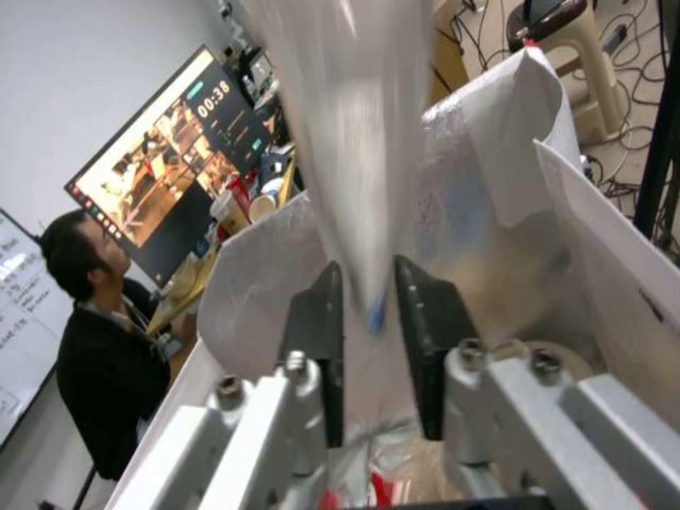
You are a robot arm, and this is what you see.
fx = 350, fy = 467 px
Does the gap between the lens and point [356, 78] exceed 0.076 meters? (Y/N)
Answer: Y
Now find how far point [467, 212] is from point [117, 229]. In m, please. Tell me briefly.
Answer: Around 1.13 meters, point to point.
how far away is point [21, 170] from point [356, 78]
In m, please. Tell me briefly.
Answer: Around 2.99 meters.
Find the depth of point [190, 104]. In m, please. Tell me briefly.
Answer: 1.23 meters from the camera.
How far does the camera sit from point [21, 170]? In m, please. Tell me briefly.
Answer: 2.24 meters.
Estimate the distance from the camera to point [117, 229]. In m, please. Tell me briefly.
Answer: Maybe 1.08 meters.
